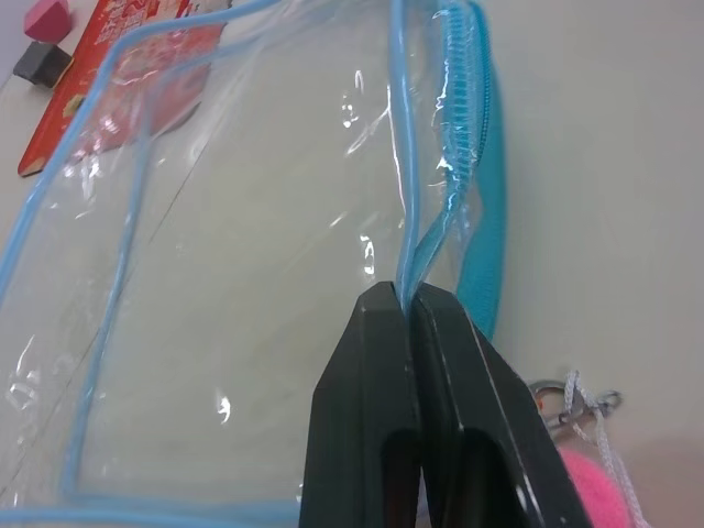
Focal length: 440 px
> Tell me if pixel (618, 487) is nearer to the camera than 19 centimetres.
yes
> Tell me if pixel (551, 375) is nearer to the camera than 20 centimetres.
yes
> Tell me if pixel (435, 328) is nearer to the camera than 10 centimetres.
yes
